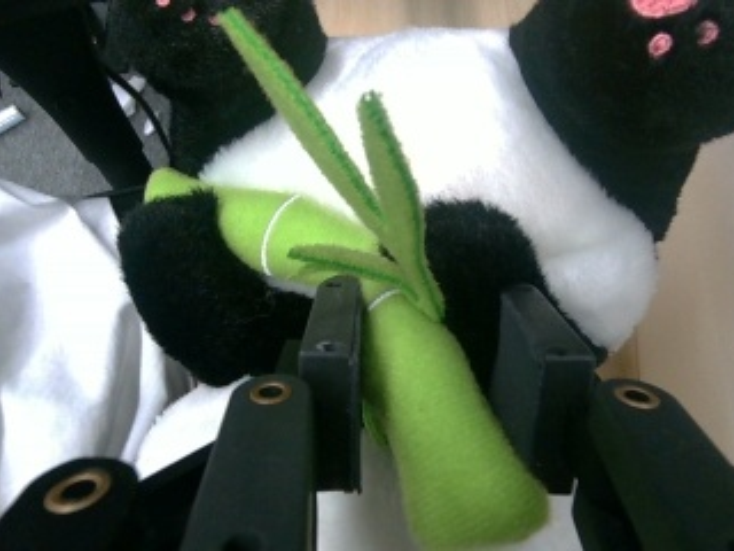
### Who's closer to the camera, the spot at (308, 53) or the spot at (629, 373)?
A: the spot at (308, 53) B: the spot at (629, 373)
A: the spot at (308, 53)

### Is the spot at (625, 24) nearer to the point the photo was taken from than the spot at (705, 370)?
A: Yes B: No
A: Yes

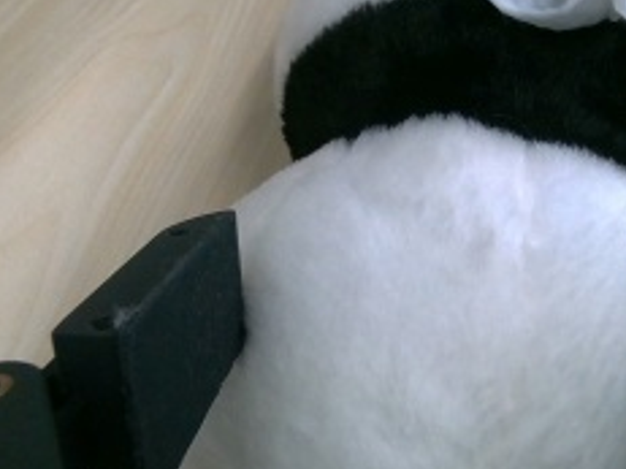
### Who's closer to the camera, the spot at (429, 326) or the spot at (77, 136)?
A: the spot at (429, 326) B: the spot at (77, 136)
A: the spot at (429, 326)

### Is the spot at (310, 36) nearer to the point the photo was taken from than the spot at (33, 63)?
A: Yes B: No
A: Yes

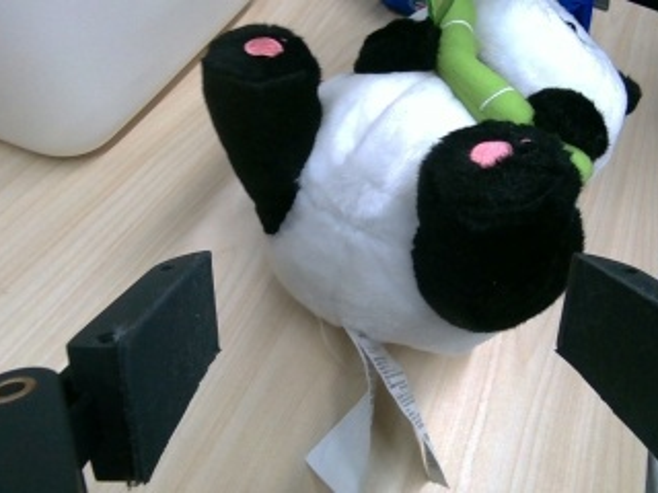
### Who's closer to the camera, the spot at (188, 214) or the spot at (646, 192)?
A: the spot at (188, 214) B: the spot at (646, 192)
A: the spot at (188, 214)

### Is the spot at (603, 344) nearer to the point the photo was taken from than the spot at (25, 321)?
A: Yes B: No
A: Yes

